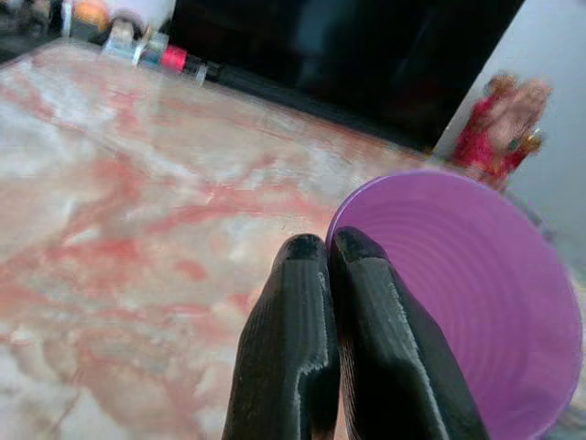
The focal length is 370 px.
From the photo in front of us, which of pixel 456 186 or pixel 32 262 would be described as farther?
pixel 32 262

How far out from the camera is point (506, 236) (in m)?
0.126

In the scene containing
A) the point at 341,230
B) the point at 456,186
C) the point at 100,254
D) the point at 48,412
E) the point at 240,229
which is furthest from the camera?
the point at 240,229

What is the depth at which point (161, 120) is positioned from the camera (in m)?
0.482

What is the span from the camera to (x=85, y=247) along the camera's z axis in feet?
0.857

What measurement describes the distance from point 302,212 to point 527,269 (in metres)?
0.302

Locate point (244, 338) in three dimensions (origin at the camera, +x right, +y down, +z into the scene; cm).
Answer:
(-0.9, 2.1, 6.7)

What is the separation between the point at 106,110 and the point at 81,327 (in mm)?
327

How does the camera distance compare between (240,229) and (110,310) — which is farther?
(240,229)

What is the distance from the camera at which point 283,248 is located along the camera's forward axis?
0.290ft

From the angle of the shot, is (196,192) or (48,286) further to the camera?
(196,192)

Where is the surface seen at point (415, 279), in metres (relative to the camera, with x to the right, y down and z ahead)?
(0.045, 0.021, 0.140)

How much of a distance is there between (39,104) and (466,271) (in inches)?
18.07

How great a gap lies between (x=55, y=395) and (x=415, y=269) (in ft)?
0.578

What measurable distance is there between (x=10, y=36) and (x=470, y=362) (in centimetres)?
124.7

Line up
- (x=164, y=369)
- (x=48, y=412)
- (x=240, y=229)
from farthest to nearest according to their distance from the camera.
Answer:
(x=240, y=229), (x=164, y=369), (x=48, y=412)

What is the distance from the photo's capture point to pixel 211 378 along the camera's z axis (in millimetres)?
213

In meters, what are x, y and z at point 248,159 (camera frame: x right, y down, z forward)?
(-0.061, -0.081, 0.480)

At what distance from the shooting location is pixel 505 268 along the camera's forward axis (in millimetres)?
126

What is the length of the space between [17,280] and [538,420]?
0.261 m

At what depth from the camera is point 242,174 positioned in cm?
43.7

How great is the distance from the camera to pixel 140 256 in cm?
27.2

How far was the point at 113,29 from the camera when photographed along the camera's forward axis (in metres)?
1.141
